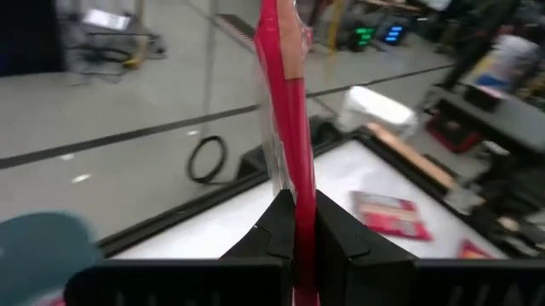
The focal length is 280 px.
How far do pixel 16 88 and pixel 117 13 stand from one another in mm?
1173

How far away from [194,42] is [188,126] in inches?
57.71

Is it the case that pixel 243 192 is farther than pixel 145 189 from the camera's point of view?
No

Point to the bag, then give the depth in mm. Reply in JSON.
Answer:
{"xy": [296, 204], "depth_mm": 84}

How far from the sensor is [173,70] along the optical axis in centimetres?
235.4

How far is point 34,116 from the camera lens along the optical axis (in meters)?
1.514

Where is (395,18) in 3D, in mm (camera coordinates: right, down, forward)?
(2187, -2494, 4953)

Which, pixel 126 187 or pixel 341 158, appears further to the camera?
pixel 126 187

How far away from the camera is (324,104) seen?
2.804 meters

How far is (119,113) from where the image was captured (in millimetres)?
1750

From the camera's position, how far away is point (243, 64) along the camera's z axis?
9.491 feet

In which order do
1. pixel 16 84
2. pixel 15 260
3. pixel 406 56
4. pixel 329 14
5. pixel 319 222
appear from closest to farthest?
pixel 319 222 < pixel 15 260 < pixel 16 84 < pixel 329 14 < pixel 406 56

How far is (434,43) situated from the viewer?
15.690 feet

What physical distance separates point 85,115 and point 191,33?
1834 mm

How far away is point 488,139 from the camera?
85.5cm

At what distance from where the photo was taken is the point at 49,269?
0.893 ft

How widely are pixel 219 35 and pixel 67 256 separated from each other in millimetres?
3436

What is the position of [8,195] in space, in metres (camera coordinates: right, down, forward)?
(-1.136, 0.168, 1.164)
